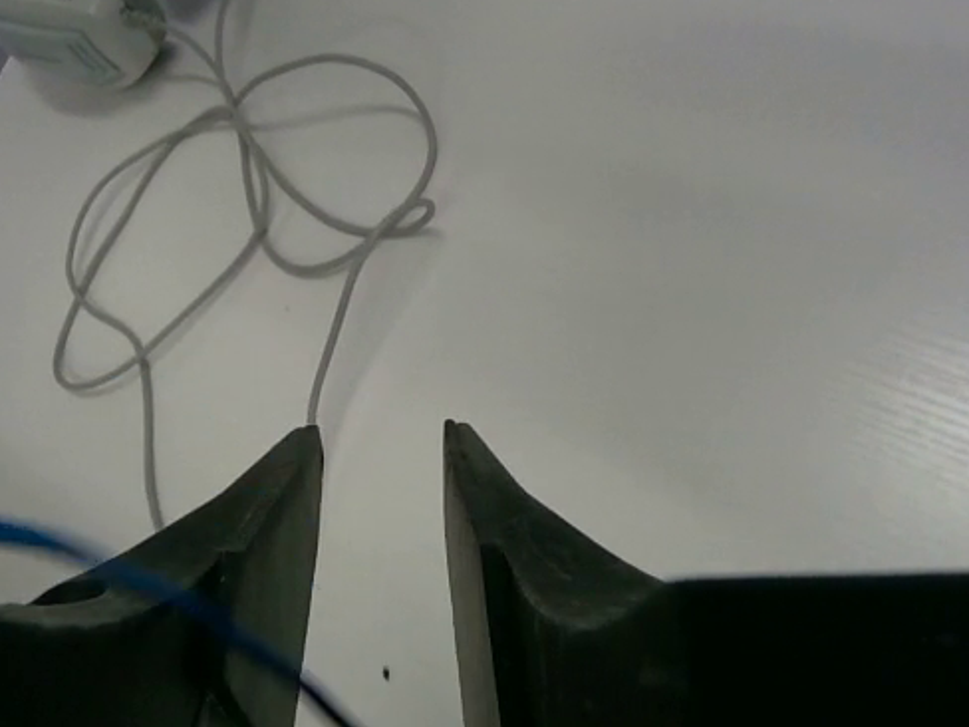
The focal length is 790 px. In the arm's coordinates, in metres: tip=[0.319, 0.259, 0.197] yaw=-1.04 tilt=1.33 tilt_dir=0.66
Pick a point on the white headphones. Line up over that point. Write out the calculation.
White headphones: pixel (72, 12)
Where the gripper would land: (613, 559)
Gap right in the picture ≈ -0.240 m
Gap up in the picture ≈ 0.300 m
Picture right, in the arm's axes = (cos(yaw), sin(yaw)) = (cos(-1.04), sin(-1.04)) = (0.506, -0.862)
Picture up, in the arm's axes = (-sin(yaw), cos(yaw)) = (0.862, 0.506)
Move = gap right * picture right + gap up * picture up = -0.240 * (0.506, -0.862) + 0.300 * (0.862, 0.506) = (0.137, 0.359) m
New position = tip + move = (0.319, 0.259) + (0.137, 0.359) = (0.456, 0.618) m
Distance to move = sqrt(0.137^2 + 0.359^2) = 0.384 m
Already lined up (within 0.02 m)? 0.384 >= 0.02, so no
